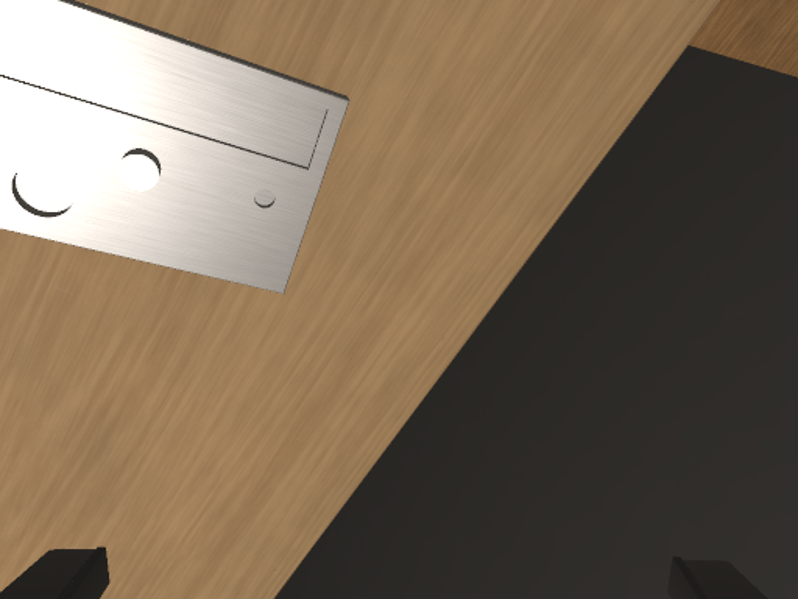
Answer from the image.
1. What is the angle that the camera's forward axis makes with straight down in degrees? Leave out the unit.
33
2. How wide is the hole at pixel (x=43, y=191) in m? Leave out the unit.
0.022
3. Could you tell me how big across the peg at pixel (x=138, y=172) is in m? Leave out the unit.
0.015
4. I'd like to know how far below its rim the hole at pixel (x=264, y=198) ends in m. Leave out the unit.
0.003
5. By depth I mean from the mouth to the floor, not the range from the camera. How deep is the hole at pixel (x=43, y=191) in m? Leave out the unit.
0.005
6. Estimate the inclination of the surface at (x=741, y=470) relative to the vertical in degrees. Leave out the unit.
0
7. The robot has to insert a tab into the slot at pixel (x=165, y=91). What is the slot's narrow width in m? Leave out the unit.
0.027
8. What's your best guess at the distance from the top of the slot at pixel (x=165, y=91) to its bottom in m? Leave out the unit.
0.003
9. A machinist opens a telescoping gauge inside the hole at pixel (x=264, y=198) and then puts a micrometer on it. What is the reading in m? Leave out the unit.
0.009
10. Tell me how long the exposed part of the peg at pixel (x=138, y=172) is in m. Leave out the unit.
0.007
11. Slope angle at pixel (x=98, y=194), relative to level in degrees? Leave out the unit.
0
